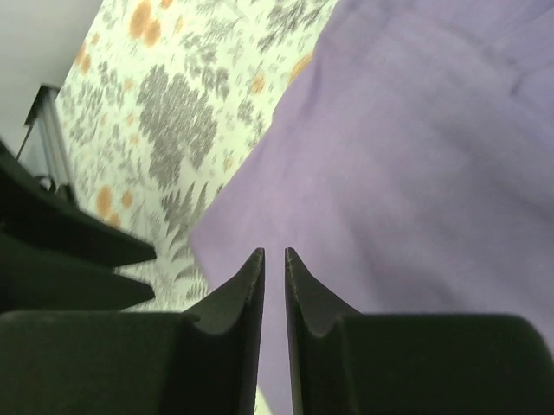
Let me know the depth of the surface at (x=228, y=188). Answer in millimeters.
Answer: Estimated at 278 mm.
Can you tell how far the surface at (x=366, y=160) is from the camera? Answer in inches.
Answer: The camera is 8 in from the surface at (x=366, y=160).
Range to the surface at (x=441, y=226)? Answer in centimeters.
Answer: The surface at (x=441, y=226) sits about 17 cm away.
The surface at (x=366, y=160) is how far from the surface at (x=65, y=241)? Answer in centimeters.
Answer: Close to 20 cm.
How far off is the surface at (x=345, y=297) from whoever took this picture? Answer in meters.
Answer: It's about 0.20 m away.
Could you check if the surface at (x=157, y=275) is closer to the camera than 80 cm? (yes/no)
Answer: Yes.
